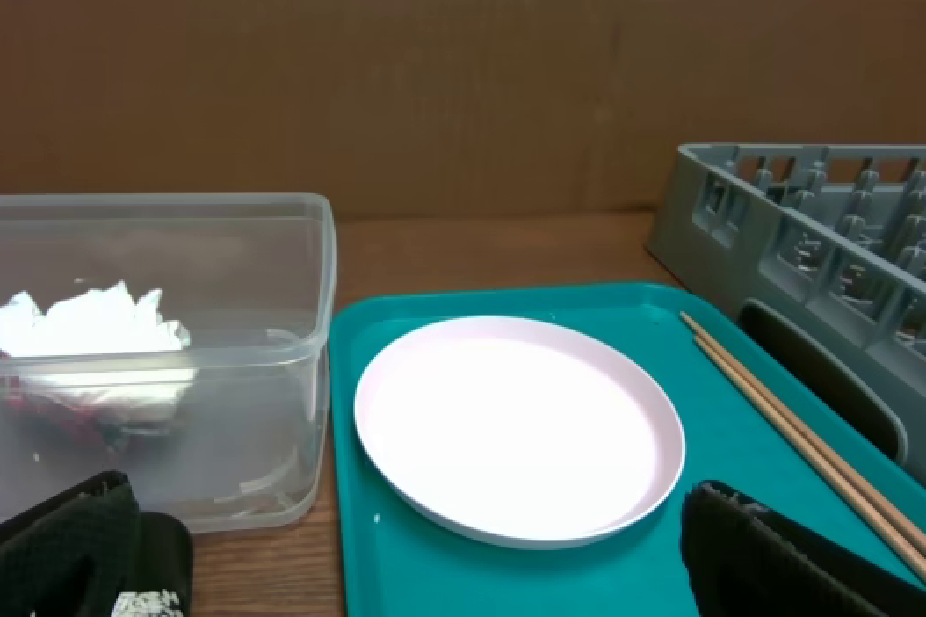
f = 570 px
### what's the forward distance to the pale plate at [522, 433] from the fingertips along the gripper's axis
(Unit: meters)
Approx. 0.198 m.

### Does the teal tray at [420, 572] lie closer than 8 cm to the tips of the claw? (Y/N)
N.

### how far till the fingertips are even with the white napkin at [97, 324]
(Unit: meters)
Approx. 0.217 m.

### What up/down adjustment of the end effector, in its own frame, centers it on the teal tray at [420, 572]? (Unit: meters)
Down: 0.155 m.

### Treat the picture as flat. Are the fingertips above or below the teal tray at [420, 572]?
Above.

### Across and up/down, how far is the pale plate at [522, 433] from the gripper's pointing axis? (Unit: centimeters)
Right: 6.4 cm, down: 14.6 cm.

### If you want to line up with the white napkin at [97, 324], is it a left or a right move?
Left.

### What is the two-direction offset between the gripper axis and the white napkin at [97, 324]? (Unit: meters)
Left: 0.182 m, down: 0.083 m.

